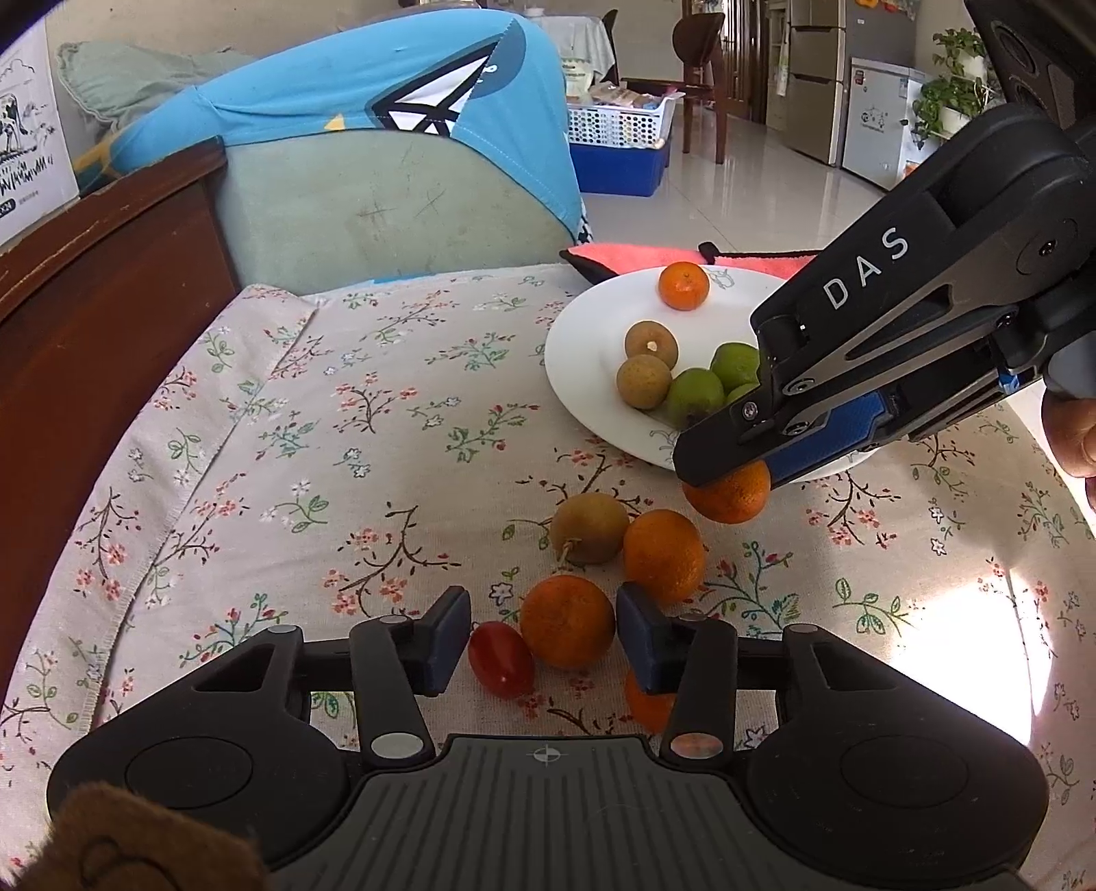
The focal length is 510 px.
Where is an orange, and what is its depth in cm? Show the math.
Location: (568, 623)
Edge pixels: (567, 574), (567, 669)
Span in pixels = 669 − 574 = 95 px
Physical span ≈ 3.0 cm
Depth = focal length × physical span / span in pixels = 510 × 3.0 / 95 = 16.1 cm
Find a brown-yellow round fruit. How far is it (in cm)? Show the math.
Location: (591, 521)
Edge pixels: (577, 564), (599, 492)
Span in pixels = √((599 − 577)² + (564 − 492)²) = 75 px
Physical span ≈ 2.8 cm
Depth = focal length × physical span / span in pixels = 510 × 2.8 / 75 = 19.0 cm
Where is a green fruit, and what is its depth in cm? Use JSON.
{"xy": [694, 397], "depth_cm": 22.3}
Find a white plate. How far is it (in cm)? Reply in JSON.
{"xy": [583, 351], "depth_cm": 28.1}
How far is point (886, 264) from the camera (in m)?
0.072
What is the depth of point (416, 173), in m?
0.353
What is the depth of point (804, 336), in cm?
9.4
